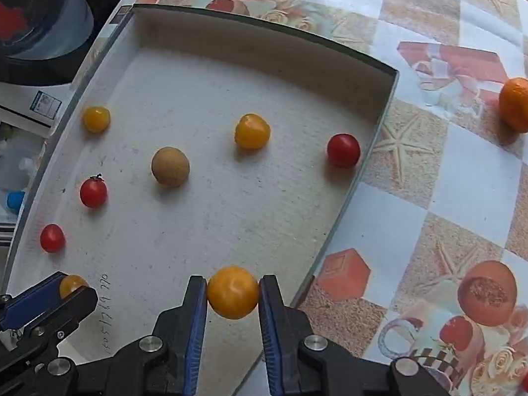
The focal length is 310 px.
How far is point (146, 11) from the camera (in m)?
0.20
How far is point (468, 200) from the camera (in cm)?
14.6
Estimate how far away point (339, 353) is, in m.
0.07
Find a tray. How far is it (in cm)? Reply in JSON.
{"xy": [176, 75], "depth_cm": 21.3}
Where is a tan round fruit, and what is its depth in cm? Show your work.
Pixel: (170, 165)
Edges: (157, 151), (183, 182)
Apparent size = √((183 − 157)² + (182 − 151)²) = 40 px
True size ≈ 2.5 cm
Distance from the camera = focal length × true size / apparent size = 310 × 2.5 / 40 = 19.4 cm
